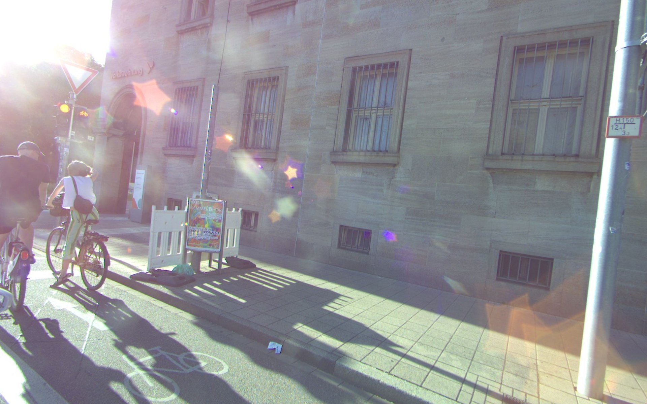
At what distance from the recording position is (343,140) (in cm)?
776

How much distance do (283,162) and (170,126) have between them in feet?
16.8

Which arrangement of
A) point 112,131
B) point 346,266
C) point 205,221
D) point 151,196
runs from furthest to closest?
point 112,131 → point 151,196 → point 346,266 → point 205,221

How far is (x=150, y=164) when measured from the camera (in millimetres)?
11881

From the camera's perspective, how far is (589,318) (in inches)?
209

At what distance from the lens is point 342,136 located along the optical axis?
784 cm

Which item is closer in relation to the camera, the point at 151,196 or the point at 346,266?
the point at 346,266

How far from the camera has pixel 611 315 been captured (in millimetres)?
3052

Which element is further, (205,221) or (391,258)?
(391,258)

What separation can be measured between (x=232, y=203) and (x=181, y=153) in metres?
2.85

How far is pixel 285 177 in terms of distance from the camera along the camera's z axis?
8685 mm

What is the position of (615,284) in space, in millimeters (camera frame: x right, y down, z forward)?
(2668, 654, 3056)

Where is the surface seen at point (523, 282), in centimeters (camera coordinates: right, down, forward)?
(352, 123, 591)

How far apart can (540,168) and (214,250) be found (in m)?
5.79

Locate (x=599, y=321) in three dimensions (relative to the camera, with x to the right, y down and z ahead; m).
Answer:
(4.35, 1.68, 5.26)

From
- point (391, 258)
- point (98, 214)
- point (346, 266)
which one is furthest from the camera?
point (346, 266)

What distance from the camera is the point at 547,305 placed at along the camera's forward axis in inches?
221

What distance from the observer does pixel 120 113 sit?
13.8 metres

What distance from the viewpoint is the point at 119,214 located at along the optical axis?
1418 cm

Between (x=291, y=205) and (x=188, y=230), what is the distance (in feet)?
10.5

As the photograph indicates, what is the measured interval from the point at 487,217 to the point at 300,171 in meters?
4.42

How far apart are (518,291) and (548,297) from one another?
43 centimetres

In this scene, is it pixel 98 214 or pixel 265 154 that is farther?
pixel 265 154
